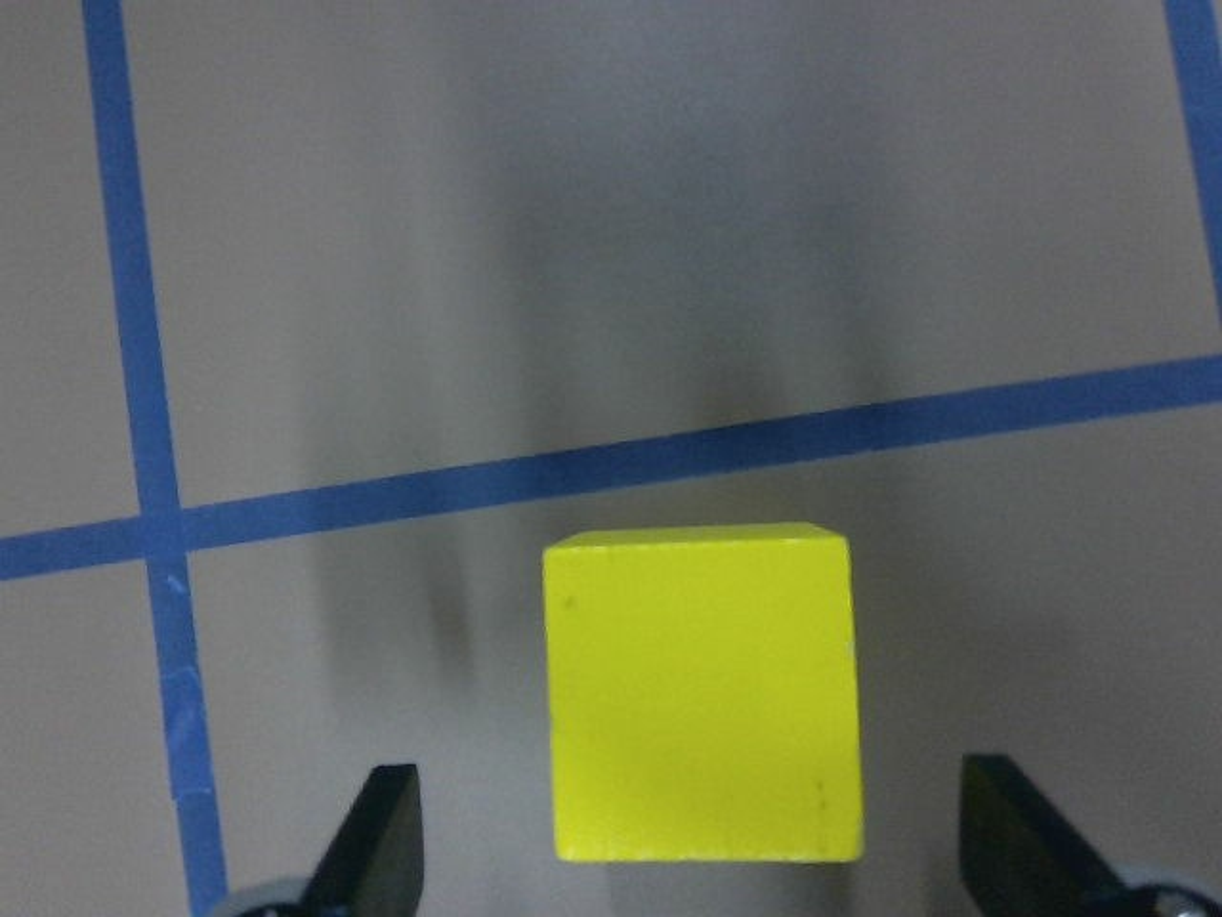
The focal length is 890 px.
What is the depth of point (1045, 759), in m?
0.198
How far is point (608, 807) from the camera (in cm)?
15.5
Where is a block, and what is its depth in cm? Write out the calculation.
Position in the image: (701, 667)
Endpoints: (550, 703), (856, 690)
Size in the image = √((856 − 550)² + (703 − 690)²) = 306 px
Actual size ≈ 5.2 cm
Depth = focal length × actual size ÷ size in the image = 890 × 5.2 ÷ 306 = 15.1 cm
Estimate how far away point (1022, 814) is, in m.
0.121
